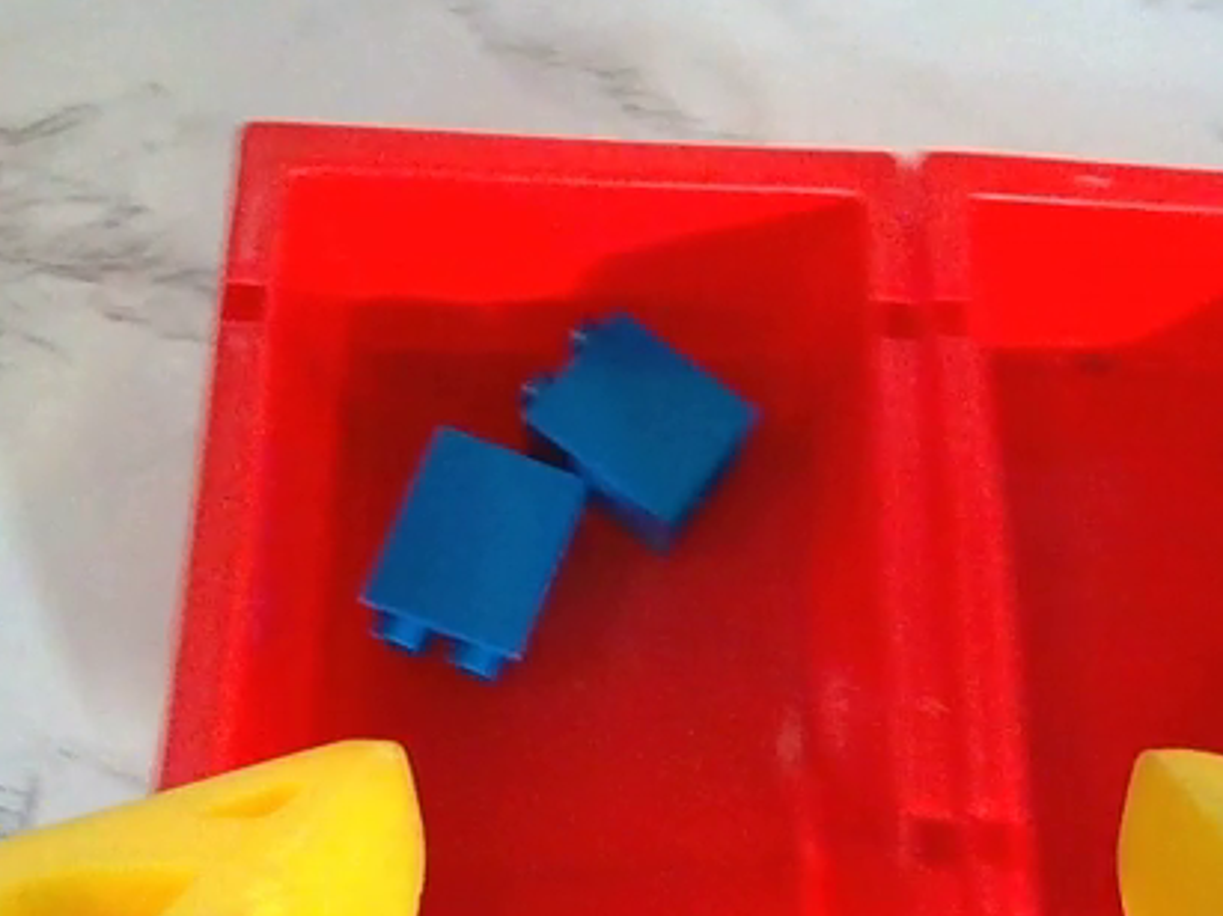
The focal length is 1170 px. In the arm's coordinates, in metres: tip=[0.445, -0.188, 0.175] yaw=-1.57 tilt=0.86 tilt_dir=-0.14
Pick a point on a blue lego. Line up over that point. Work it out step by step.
Blue lego: pixel (489, 515)
Where the gripper would land: (646, 825)
Error right in the image ≈ -0.036 m
Error up in the image ≈ 0.057 m
Image right, in the arm's axes = (cos(yaw), sin(yaw)) = (cos(-1.57), sin(-1.57)) = (0.001, -1.000)
Image up, in the arm's axes = (-sin(yaw), cos(yaw)) = (1.000, 0.001)
Move = error right × image right + error up × image up = -0.036 × (0.001, -1.000) + 0.057 × (1.000, 0.001) = (0.057, 0.036) m
Goal = tip + move = (0.445, -0.188) + (0.057, 0.036) = (0.502, -0.152) m
Length of the move = √(0.057² + 0.036²) = 0.067 m
Already lined up (within 0.02 m)? 0.067 ≥ 0.02, so no
